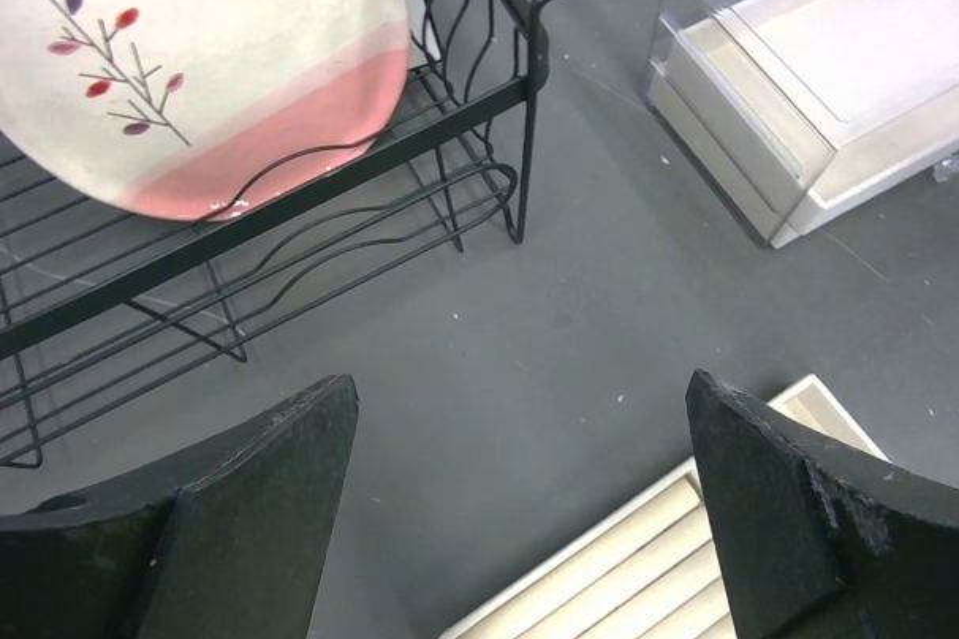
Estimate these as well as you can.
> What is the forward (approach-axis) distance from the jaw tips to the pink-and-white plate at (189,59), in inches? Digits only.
8.6
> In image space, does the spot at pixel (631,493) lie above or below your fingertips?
below
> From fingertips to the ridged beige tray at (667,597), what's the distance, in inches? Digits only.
8.0
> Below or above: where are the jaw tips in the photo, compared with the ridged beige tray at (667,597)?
above
